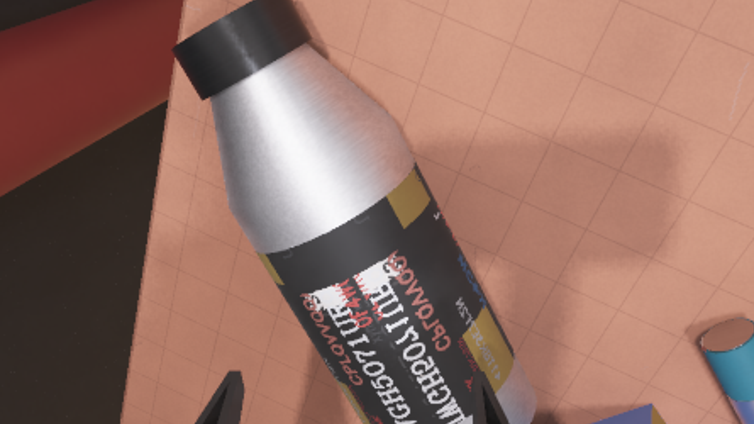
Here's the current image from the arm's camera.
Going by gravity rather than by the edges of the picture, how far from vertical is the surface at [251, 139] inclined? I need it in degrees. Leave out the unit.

68

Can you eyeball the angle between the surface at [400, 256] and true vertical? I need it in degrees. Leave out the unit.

40

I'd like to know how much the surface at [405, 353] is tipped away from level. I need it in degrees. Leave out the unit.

24

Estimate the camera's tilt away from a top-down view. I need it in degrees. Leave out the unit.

32

